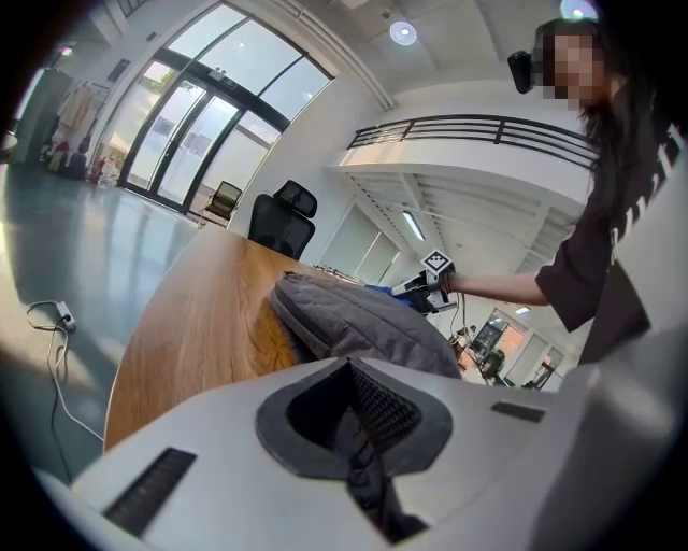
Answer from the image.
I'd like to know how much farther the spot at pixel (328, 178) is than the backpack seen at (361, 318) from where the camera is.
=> ~3.20 m
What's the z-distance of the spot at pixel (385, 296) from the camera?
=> ~0.34 m
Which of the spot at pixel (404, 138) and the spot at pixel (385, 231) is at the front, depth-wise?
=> The spot at pixel (404, 138)
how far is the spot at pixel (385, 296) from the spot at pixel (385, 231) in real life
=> ~4.82 m
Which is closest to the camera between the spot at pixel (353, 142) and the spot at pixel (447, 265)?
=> The spot at pixel (447, 265)
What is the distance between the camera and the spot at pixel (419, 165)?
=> ~1.72 m
